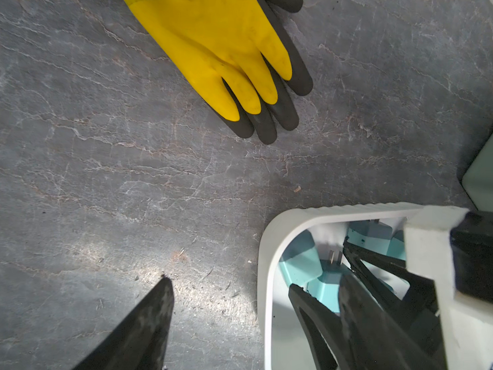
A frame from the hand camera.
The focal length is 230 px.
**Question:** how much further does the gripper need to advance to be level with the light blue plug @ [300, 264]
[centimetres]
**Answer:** roughly 11 centimetres

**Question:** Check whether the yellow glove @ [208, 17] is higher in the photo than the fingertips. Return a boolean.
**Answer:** true

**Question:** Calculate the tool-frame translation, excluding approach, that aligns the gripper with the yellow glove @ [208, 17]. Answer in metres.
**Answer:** left: 0.04 metres, up: 0.11 metres

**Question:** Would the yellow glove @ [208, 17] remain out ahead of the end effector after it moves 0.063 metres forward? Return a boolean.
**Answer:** true

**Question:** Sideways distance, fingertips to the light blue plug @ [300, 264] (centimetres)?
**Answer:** right: 5 centimetres

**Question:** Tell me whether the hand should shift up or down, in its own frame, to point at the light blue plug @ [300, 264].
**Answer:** down

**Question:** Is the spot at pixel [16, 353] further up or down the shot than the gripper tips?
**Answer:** down

